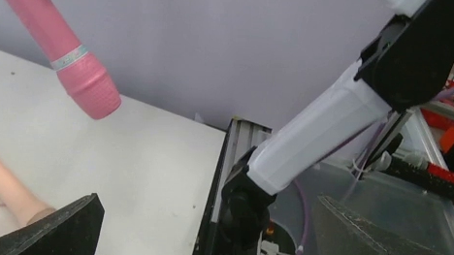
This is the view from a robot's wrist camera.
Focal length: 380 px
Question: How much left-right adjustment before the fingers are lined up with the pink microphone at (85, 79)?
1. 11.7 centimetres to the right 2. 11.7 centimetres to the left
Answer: 2

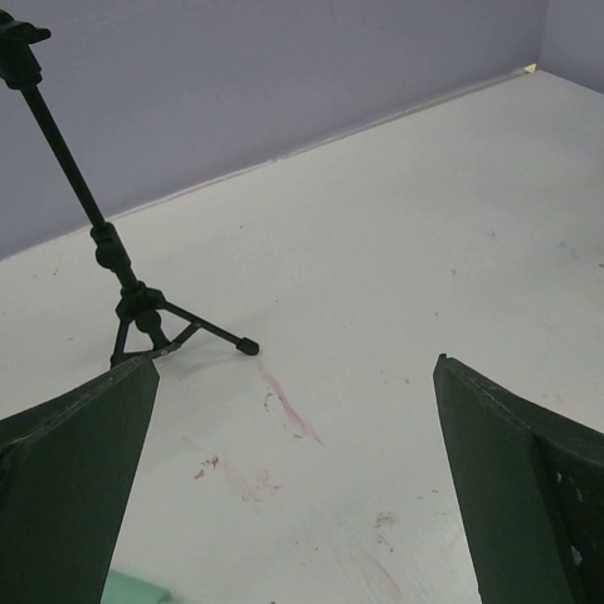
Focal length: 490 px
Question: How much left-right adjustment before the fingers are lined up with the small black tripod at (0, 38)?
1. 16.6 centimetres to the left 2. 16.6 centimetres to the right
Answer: 1

